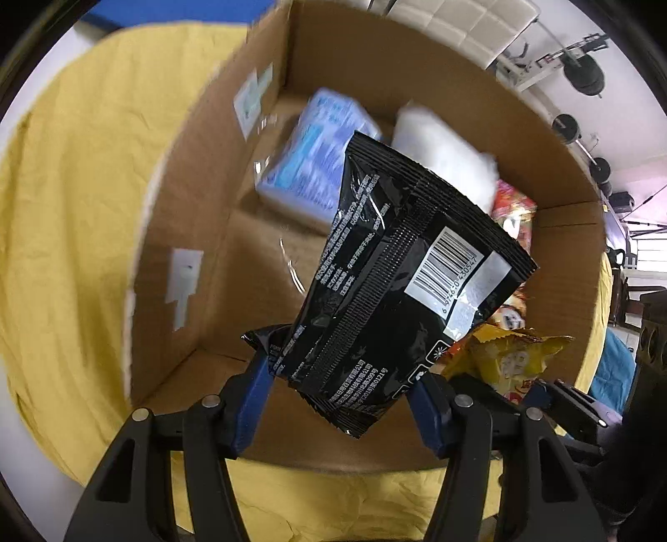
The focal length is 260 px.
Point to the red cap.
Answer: No red cap in view, so I can't say.
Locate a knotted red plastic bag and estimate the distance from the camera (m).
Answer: There isn't a knotted red plastic bag in this view.
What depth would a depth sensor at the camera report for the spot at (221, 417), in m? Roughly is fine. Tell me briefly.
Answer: Depth: 0.07 meters.
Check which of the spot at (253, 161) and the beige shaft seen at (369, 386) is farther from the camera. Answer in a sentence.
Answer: This photo doesn't show any beige shaft.
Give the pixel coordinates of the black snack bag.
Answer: (399, 274)
